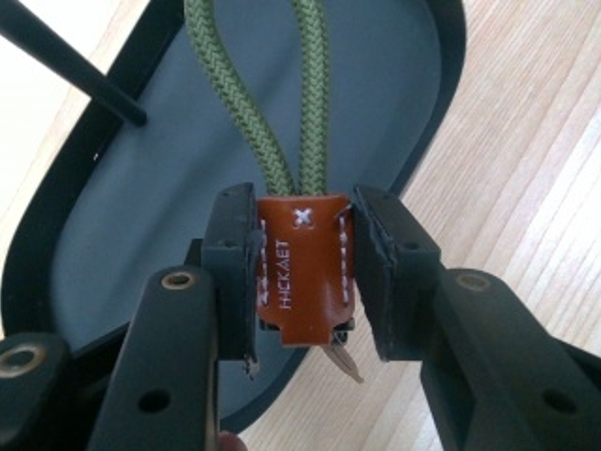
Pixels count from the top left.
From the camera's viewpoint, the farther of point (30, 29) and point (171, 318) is point (30, 29).
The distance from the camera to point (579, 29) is 23 cm.
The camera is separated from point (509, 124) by 22 cm.
